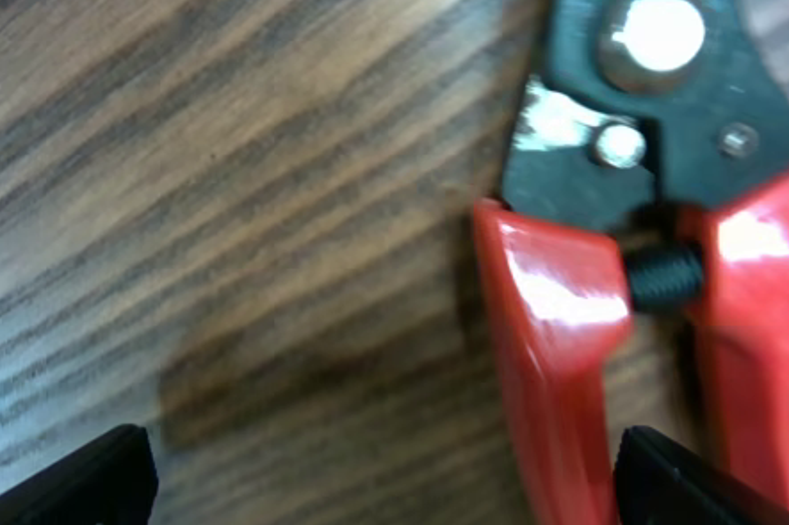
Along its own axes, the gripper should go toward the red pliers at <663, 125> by 4 centimeters to the right and 5 centimeters up.
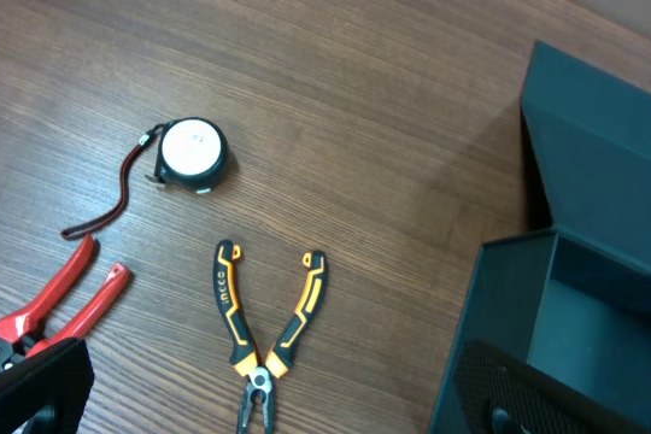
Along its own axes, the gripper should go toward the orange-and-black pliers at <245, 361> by 2 centimeters to the left and 15 centimeters down.
